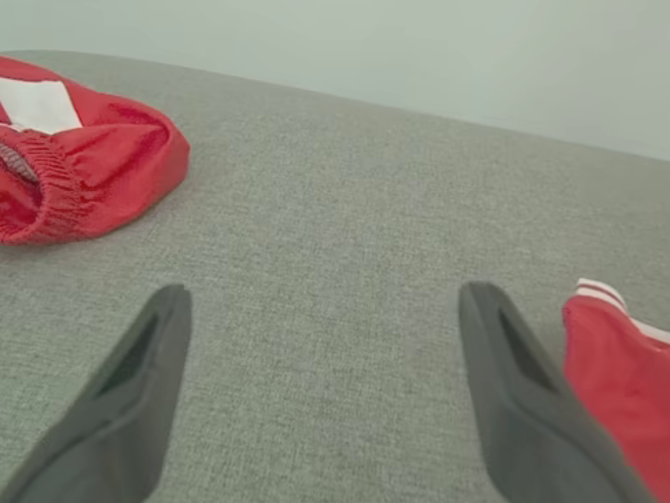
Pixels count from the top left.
Relative to the camera, pixel column 246, row 292 sits at a depth of 25.8 cm.
The distance between the lens and pixel column 217, row 418 is 20.9 cm.
From the lens, pixel column 402, row 393 is about 22.7 cm away.
